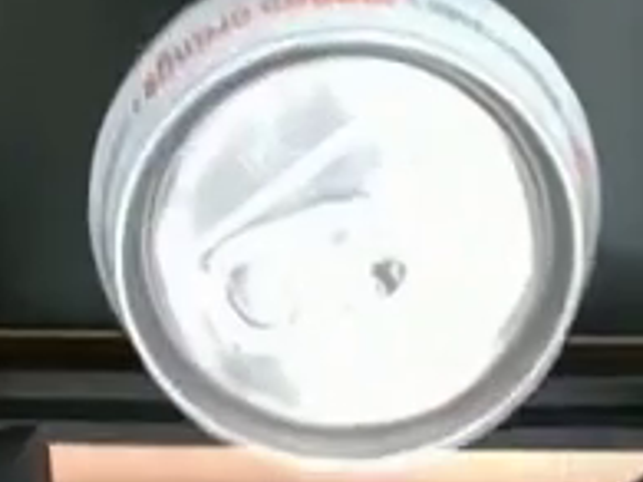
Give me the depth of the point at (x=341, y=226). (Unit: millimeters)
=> 127mm
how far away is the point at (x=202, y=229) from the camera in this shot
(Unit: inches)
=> 4.9in
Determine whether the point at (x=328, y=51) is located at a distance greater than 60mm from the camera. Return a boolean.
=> true
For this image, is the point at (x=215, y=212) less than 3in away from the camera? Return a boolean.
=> false
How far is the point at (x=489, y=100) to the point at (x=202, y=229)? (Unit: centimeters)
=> 3.6cm
